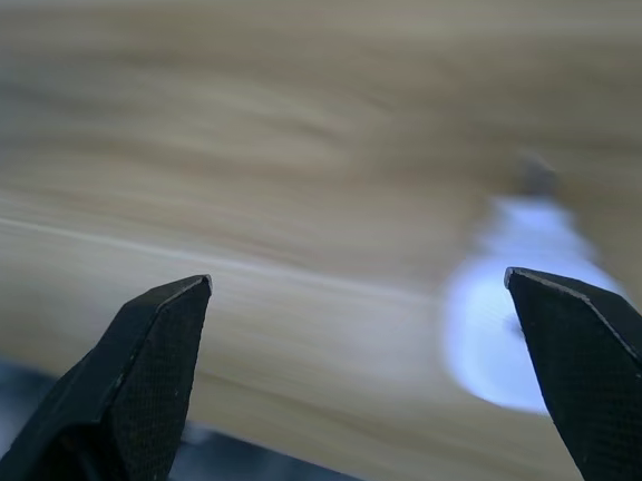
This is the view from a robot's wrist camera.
From where this photo was taken, how far away is the spot at pixel column 156, row 363? Reply in plain English.
Answer: The spot at pixel column 156, row 363 is at a depth of 71 mm.
What's the camera's distance to the spot at pixel column 293, row 413? Reply in plain English.
Answer: The spot at pixel column 293, row 413 is at a depth of 225 mm.
What's the camera depth reading for the spot at pixel column 574, row 355? Reply in plain English.
Answer: From the viewpoint of this photo, the spot at pixel column 574, row 355 is 77 mm away.
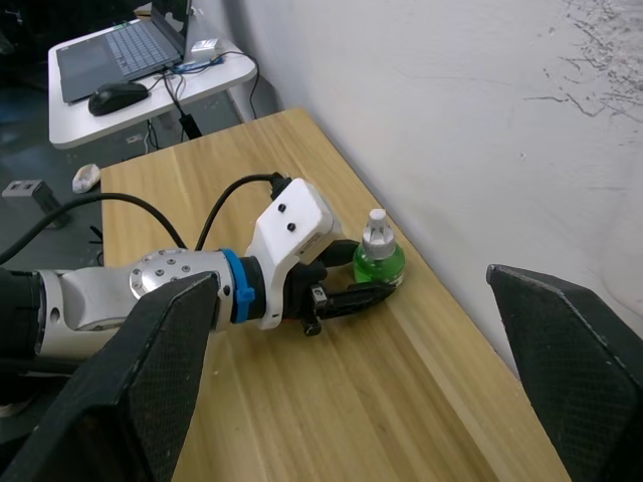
From where this photo was taken, how far away is the spot at pixel column 312, row 375? Reply in plain English.
Answer: The spot at pixel column 312, row 375 is at a depth of 301 mm.
What's the camera's distance to the spot at pixel column 228, row 261? Reply in plain English.
Answer: The spot at pixel column 228, row 261 is at a depth of 275 mm.
What's the camera depth reading for the spot at pixel column 172, row 167? Reply in plain English.
Answer: From the viewpoint of this photo, the spot at pixel column 172, row 167 is 514 mm away.
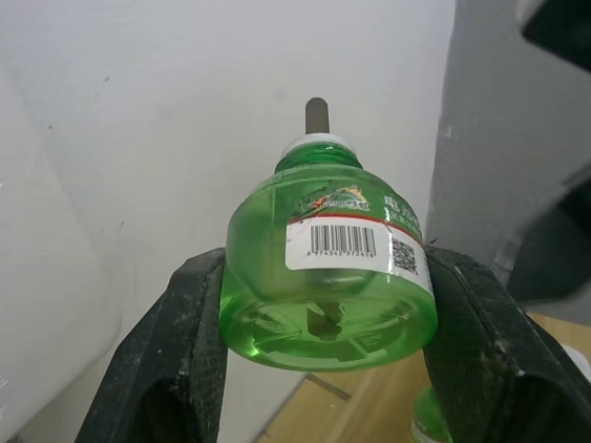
From where this photo was taken, how far away is the spot at pixel column 444, row 173? Reply in plain English.
Answer: The spot at pixel column 444, row 173 is at a depth of 630 mm.
What's the camera's distance to the spot at pixel column 315, row 391? Reply in plain English.
Answer: The spot at pixel column 315, row 391 is at a depth of 359 mm.
What's the camera depth reading for the spot at pixel column 321, row 244? Reply in plain English.
Answer: From the viewpoint of this photo, the spot at pixel column 321, row 244 is 72 mm away.
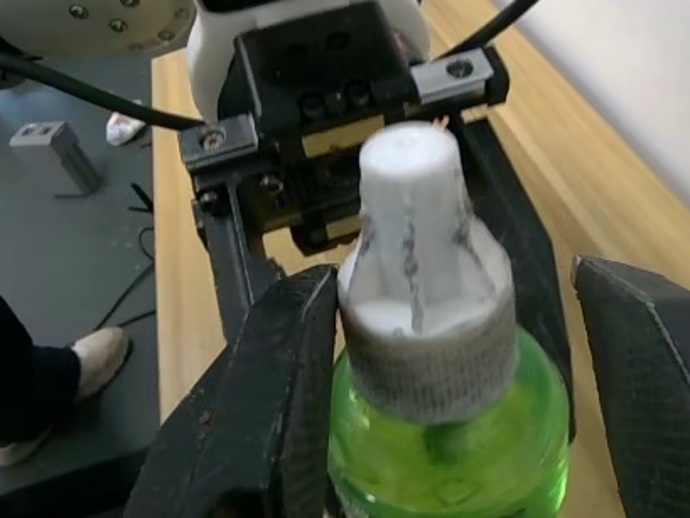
From where this photo was taken, how far away is the spot at pixel column 334, row 127? Reply in plain English.
Answer: The spot at pixel column 334, row 127 is at a depth of 141 mm.
What's the camera's distance to the spot at pixel column 432, row 172? Reply in plain English.
Answer: The spot at pixel column 432, row 172 is at a depth of 79 mm.
What's the camera depth reading for the spot at pixel column 242, row 107? Reply in plain English.
Answer: From the viewpoint of this photo, the spot at pixel column 242, row 107 is 158 mm away.
